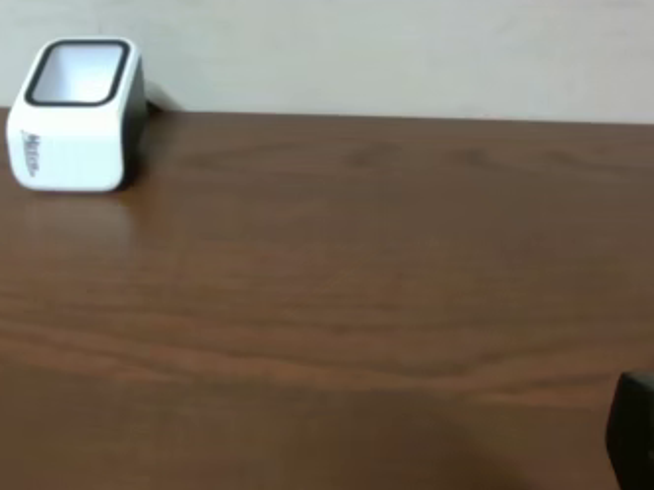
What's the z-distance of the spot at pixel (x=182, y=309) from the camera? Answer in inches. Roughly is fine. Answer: 15 inches
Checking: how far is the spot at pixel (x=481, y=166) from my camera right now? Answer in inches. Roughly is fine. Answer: 21 inches
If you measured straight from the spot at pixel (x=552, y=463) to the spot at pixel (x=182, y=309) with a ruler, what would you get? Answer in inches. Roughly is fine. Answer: 8 inches
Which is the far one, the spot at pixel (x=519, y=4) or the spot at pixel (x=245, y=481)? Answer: the spot at pixel (x=519, y=4)
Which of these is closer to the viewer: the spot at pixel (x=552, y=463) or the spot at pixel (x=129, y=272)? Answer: the spot at pixel (x=552, y=463)
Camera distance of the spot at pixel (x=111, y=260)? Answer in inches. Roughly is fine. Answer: 16 inches
